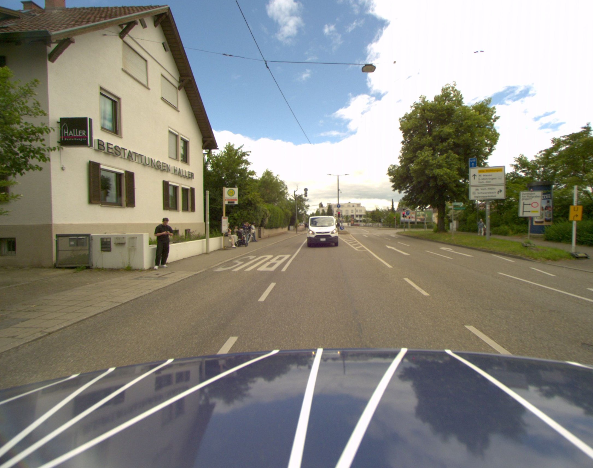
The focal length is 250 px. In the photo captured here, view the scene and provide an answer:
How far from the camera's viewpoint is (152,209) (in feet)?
44.6

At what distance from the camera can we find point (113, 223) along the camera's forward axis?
447 inches

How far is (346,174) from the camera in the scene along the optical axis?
122 feet

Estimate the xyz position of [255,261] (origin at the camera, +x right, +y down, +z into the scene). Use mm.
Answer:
(-1720, 1190, 11288)

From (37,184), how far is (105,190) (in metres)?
4.74

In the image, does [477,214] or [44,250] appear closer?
[44,250]

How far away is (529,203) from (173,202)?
61.9 feet

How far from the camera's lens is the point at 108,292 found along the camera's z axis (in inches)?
266

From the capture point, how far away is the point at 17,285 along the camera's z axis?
7.56 meters

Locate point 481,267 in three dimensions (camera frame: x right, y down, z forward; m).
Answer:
(7.10, 1.28, 8.88)

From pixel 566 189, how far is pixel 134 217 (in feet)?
96.8

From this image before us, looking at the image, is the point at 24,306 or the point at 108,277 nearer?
the point at 24,306

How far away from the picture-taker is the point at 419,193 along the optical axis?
24.9m

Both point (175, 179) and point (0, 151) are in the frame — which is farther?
point (175, 179)

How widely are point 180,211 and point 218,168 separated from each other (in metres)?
5.92

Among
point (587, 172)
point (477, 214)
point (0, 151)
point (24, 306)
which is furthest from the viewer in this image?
point (477, 214)

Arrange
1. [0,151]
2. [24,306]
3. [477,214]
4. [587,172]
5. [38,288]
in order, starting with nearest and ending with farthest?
[0,151] → [24,306] → [38,288] → [587,172] → [477,214]

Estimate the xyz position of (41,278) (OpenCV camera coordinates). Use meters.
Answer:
(-7.47, 1.29, 8.25)

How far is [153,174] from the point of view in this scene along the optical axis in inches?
537

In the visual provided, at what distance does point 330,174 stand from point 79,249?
32.4 meters

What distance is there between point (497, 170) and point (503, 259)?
6.99m

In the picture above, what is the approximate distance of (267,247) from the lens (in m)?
17.5

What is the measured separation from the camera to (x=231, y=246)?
15.3 meters
